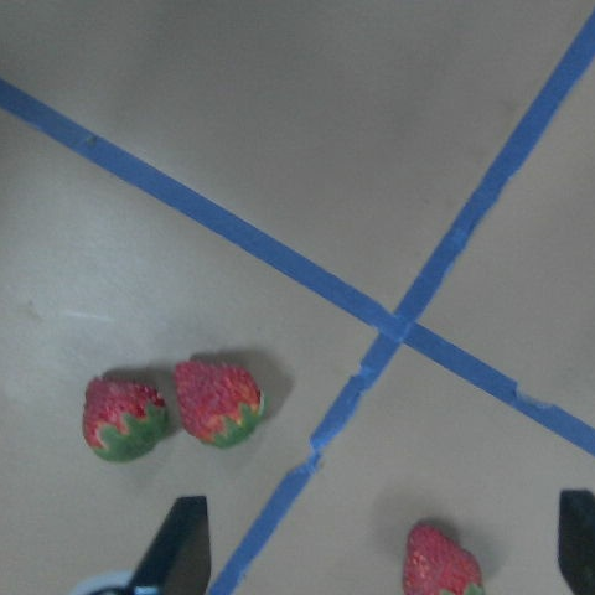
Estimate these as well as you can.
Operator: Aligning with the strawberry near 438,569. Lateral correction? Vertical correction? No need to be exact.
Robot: 0.03m right, 0.05m down
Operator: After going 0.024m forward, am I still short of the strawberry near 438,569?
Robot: yes
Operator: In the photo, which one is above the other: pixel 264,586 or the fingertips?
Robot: the fingertips
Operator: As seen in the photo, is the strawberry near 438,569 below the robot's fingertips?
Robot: yes
